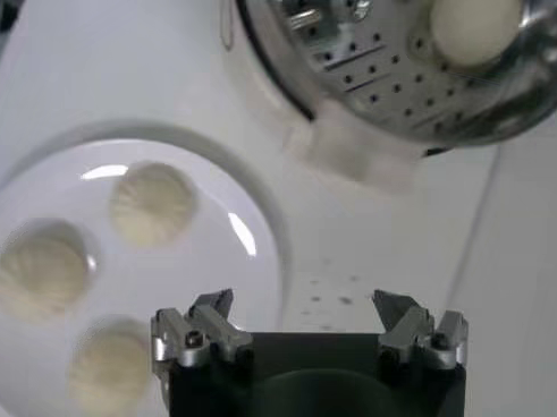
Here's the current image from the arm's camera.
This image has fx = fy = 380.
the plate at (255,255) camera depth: 42.9 cm.
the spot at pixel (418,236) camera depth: 49.5 cm.
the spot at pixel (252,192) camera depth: 44.0 cm.
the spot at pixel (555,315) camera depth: 55.3 cm.
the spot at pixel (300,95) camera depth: 29.0 cm.
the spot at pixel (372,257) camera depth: 48.0 cm.
